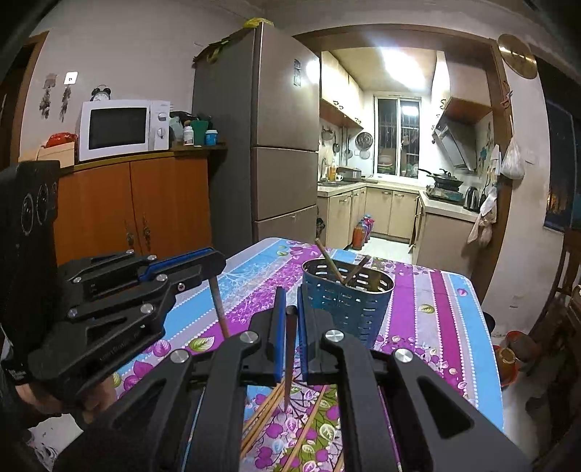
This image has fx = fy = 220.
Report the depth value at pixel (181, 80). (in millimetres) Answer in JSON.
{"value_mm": 1015}
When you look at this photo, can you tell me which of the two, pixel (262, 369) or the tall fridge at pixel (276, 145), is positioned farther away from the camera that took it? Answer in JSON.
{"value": "tall fridge at pixel (276, 145)"}
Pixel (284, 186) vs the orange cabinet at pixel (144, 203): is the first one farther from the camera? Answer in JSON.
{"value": true}
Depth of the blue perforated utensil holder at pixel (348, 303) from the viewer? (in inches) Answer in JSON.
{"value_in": 12.6}
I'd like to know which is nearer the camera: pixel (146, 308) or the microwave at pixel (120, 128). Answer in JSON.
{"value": "pixel (146, 308)"}
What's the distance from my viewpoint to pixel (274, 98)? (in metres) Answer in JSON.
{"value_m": 0.916}
